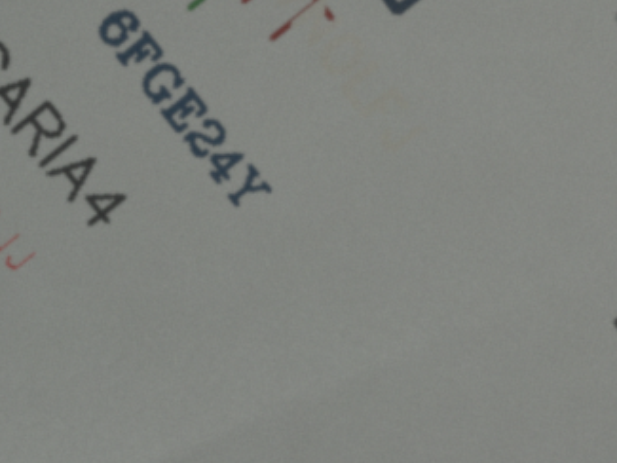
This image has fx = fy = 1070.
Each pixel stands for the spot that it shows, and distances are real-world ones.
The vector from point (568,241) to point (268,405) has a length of 4.4 cm.
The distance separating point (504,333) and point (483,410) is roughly 1.1 cm.
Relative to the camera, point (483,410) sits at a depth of 14.2 cm.
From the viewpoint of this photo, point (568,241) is 13.8 cm away.
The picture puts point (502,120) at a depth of 13.4 cm.
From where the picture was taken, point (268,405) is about 14.0 cm away.
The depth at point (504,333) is 14.0 cm.
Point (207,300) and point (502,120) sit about 4.3 cm from each other.
